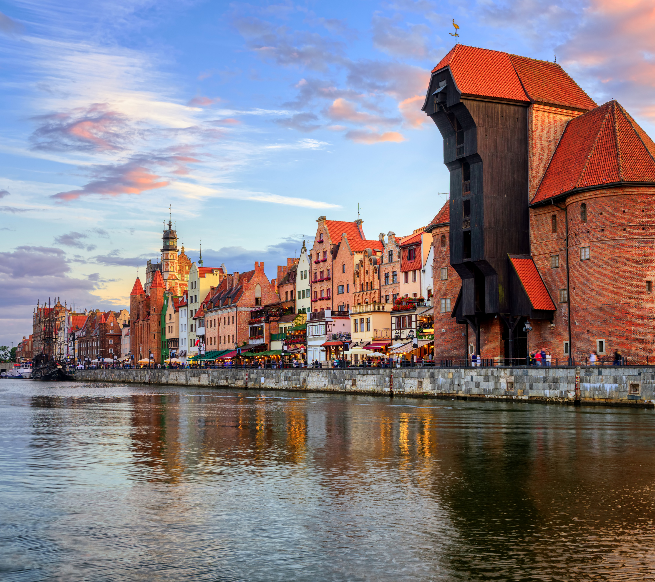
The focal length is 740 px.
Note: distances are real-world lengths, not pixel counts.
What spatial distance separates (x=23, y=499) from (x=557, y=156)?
1771 inches

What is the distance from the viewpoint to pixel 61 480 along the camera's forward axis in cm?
1831

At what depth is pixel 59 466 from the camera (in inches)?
815

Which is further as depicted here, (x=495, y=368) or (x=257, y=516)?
(x=495, y=368)

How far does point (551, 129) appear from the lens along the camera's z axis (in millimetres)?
53688

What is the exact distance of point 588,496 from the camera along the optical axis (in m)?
16.2

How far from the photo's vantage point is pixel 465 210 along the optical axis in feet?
176

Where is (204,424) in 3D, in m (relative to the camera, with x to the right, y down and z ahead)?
(-5.83, 6.30, 34.81)

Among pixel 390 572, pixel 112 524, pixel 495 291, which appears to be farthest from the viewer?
pixel 495 291

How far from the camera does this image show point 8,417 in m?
40.2

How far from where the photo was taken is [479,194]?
51875 mm

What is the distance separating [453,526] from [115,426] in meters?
23.8

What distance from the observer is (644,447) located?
2366cm

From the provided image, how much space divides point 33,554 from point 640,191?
41644 mm

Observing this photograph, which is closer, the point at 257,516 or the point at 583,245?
the point at 257,516

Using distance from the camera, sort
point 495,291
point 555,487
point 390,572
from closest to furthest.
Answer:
point 390,572 → point 555,487 → point 495,291

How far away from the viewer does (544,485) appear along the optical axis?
17.6m

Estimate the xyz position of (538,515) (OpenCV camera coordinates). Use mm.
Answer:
(4123, 4385, 14375)

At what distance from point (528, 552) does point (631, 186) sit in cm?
3739

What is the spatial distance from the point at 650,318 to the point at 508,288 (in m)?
10.1

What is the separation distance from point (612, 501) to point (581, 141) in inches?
1543

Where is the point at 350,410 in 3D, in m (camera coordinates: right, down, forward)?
(1.29, 6.82, 41.97)

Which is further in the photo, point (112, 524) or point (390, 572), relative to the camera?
point (112, 524)
